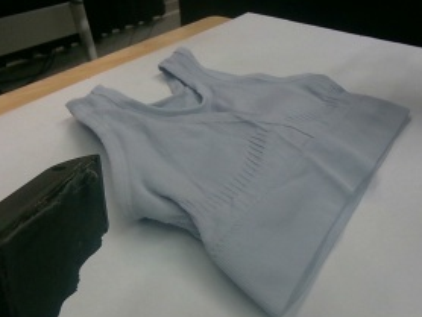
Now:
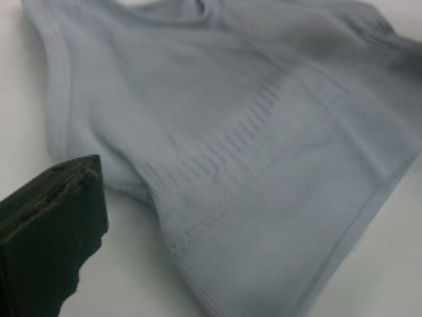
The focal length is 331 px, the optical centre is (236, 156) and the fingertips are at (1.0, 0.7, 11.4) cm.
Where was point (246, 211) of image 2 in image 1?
[256, 222]
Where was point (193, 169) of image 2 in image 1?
[216, 201]
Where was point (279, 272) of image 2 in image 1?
[285, 258]
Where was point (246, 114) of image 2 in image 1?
[245, 162]
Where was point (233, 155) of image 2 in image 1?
[240, 189]
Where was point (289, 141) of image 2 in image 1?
[277, 175]
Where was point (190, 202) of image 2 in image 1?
[218, 221]
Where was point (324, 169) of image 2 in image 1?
[305, 190]
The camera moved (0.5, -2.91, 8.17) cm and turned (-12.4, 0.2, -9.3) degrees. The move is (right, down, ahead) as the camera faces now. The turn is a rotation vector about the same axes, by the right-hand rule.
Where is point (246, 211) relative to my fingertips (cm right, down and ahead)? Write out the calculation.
Same point in image 1: (256, 222)
Lens distortion: small
Without the rotation = (256, 222) rotated by (12.4, -0.2, 9.3) degrees = (249, 152)
Parallax in y = 152 − 211 = -59 px
Pixels from centre = 152 − 156 = -4 px
Depth = (focal length × move down − pixels from centre × move ahead) / parallax = (331 × (-2.91) − (-4) × 8.17) / (-59) = (-963.21 − (-32.68)) / (-59) = -930.53 / (-59) = 15.8 cm
Right of the camera = (x − centre x) × depth / focal length = (246 − 236) × 15.8 / 331 = 0.5 cm
Down from the camera = (y − centre y) × depth / focal length = (211 − 156) × 15.8 / 331 = 2.6 cm
From the fingertips = (right, down, depth) − fingertips = (0.5, 2.6, 15.8) − (1.0, 0.7, 11.4) = (-0.5, 1.9, 4.4) cm
Between the fingers? no
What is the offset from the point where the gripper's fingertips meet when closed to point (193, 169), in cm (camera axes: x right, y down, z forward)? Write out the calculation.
Same point in image 1: (216, 201)
Lens distortion: small
Without the rotation = (216, 201) rotated by (12.4, -0.2, 9.3) degrees = (214, 125)
Parallax in y = 125 − 169 = -44 px
Pixels from centre = 125 − 156 = -31 px
Depth = (focal length × move down − pixels from centre × move ahead) / parallax = (331 × (-2.91) − (-31) × 8.17) / (-44) = (-963.21 − (-253.27)) / (-44) = -709.94 / (-44) = 16.1 cm
Right of the camera = (x − centre x) × depth / focal length = (193 − 236) × 16.1 / 331 = -2.1 cm
Down from the camera = (y − centre y) × depth / focal length = (169 − 156) × 16.1 / 331 = 0.6 cm
From the fingertips = (right, down, depth) − fingertips = (-2.1, 0.6, 16.1) − (1.0, 0.7, 11.4) = (-3.1, -0.1, 4.7) cm
Between the fingers? no
